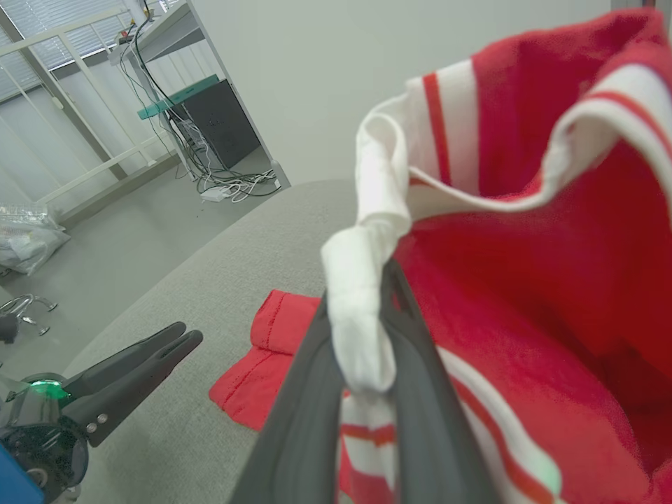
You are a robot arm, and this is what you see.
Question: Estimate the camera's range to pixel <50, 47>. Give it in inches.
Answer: I'd say 86.7 in.

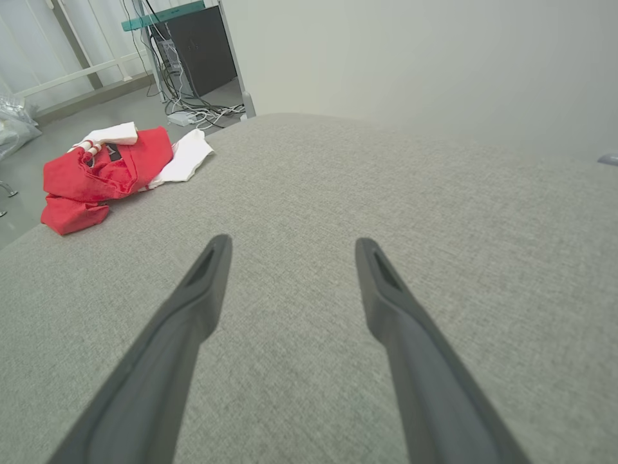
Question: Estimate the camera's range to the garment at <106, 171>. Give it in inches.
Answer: I'd say 12.8 in.

